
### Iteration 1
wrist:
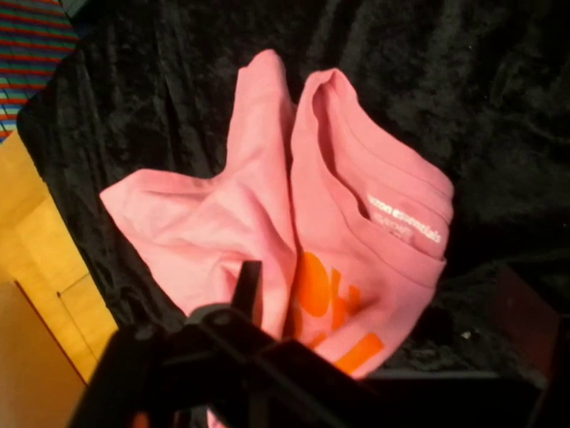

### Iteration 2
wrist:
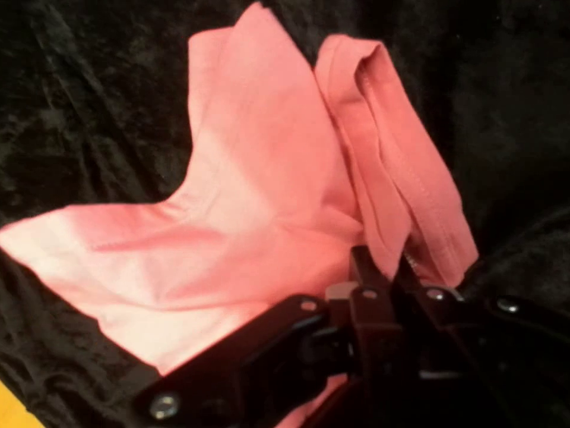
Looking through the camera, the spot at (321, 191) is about 177 mm away.
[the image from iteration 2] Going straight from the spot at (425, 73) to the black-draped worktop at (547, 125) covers 56 mm.
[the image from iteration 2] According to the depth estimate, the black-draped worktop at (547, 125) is 182 mm from the camera.
